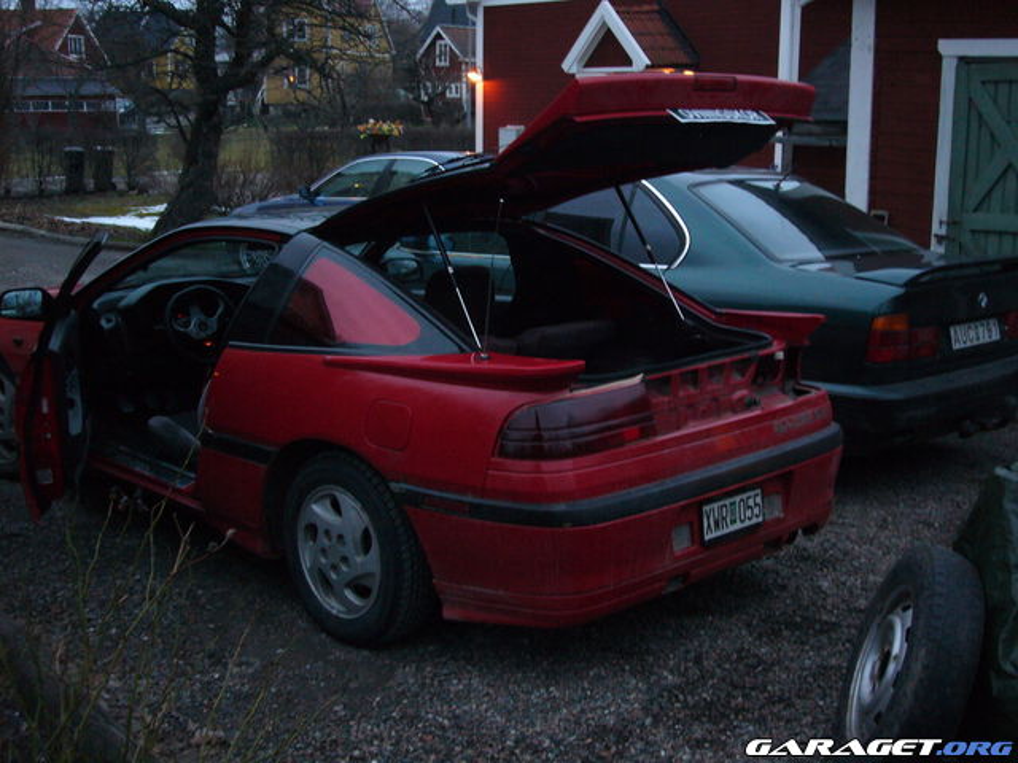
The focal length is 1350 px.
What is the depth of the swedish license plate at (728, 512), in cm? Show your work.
Edges: (701, 525), (763, 504)
True size ~ 20.3 cm
Apparent size = sqrt((763 - 701)**2 + (525 - 504)**2) = 65 px
Depth = focal length * true size / apparent size = 1350 * 20.3 / 65 = 421.6 cm
